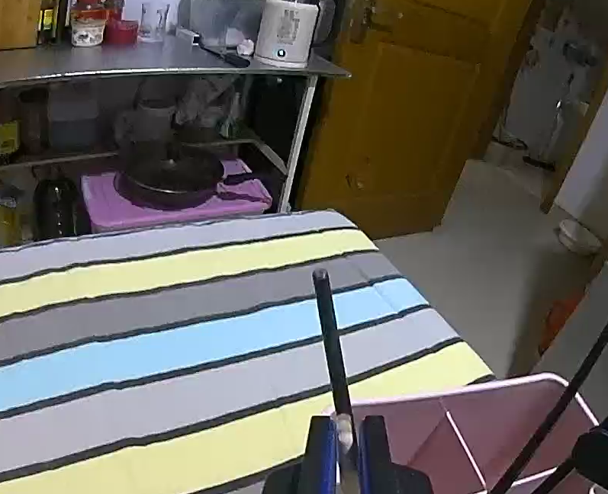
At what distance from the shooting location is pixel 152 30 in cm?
123.4

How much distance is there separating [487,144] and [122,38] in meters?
2.689

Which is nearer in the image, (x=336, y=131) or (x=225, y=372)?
(x=225, y=372)

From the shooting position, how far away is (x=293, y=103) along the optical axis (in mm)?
1411

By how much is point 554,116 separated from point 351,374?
382.0 centimetres

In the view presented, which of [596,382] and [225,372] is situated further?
[596,382]

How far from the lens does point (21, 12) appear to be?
999 mm

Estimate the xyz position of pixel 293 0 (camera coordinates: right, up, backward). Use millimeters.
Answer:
(-40, 624, -1064)

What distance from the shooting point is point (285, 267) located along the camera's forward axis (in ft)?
1.586

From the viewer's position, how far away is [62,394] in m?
0.299

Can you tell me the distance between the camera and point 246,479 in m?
0.278

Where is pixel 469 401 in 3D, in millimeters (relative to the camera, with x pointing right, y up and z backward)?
(79, -74, -206)

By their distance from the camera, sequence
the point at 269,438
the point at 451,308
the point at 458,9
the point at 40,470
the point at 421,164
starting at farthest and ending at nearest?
the point at 421,164
the point at 451,308
the point at 458,9
the point at 269,438
the point at 40,470

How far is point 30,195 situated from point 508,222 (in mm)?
2278

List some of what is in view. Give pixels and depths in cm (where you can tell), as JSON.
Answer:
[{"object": "striped cloth", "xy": [15, 370], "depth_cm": 30.5}, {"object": "single black stick", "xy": [333, 348]}, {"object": "metal rack", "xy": [117, 60], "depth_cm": 100.0}, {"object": "wooden door", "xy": [435, 27], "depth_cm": 140.3}, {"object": "kettle", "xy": [291, 24], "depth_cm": 107.7}]

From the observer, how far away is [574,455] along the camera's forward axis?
0.428 ft

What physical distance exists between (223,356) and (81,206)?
114.1 centimetres

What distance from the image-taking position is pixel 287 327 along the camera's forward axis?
0.408m
